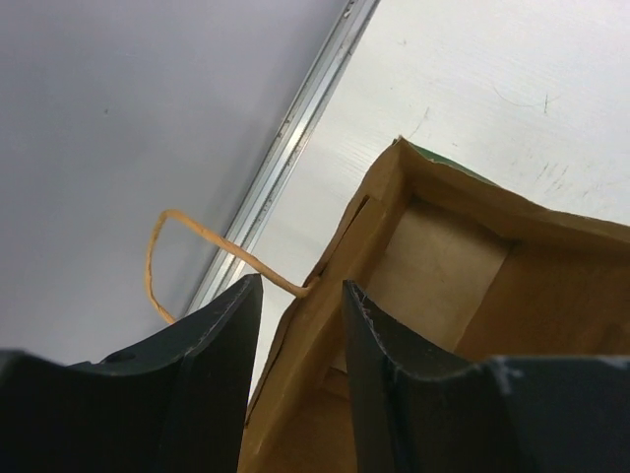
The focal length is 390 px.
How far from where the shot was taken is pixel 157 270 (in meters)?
0.393

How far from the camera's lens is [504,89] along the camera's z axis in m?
0.370

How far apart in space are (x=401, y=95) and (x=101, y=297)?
1.128ft

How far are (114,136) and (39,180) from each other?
0.177ft

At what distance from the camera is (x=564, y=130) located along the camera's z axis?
358 mm

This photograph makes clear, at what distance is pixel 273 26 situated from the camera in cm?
34.0

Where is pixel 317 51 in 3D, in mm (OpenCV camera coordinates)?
(5, -208, 425)

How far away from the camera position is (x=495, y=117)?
0.373m

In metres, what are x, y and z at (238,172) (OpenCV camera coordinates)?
(-0.083, -0.076, 0.431)

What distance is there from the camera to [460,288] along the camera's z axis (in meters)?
0.385

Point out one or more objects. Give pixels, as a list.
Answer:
- open green paper bag (325,325)

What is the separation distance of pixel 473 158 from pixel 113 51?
0.317 metres

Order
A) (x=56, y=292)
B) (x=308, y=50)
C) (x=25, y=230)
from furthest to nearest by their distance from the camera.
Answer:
(x=308, y=50), (x=56, y=292), (x=25, y=230)

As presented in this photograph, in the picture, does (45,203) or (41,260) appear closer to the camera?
(45,203)

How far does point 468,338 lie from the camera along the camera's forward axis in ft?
1.223

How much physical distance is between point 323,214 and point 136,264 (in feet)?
0.630

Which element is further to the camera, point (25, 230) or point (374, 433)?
point (25, 230)

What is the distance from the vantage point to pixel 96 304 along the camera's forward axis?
0.336m
